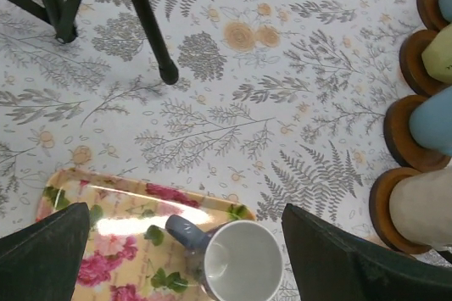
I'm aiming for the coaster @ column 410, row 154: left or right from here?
Right.
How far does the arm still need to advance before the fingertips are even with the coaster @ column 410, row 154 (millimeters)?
213 mm.
